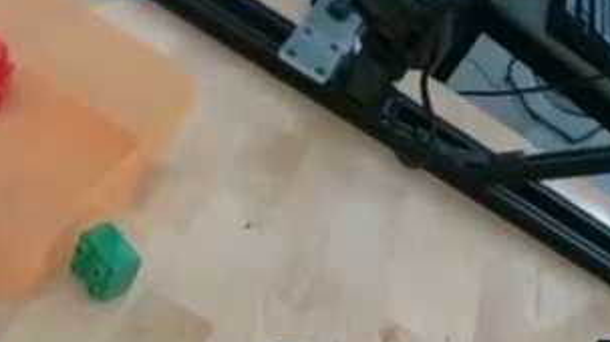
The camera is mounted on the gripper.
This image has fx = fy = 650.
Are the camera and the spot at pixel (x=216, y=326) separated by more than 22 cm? Yes
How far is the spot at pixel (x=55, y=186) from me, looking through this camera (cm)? 43.6 cm
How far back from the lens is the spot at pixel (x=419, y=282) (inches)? 20.5 in
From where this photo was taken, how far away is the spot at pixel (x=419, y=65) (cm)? 61.3 cm
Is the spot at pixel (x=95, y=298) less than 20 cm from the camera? No
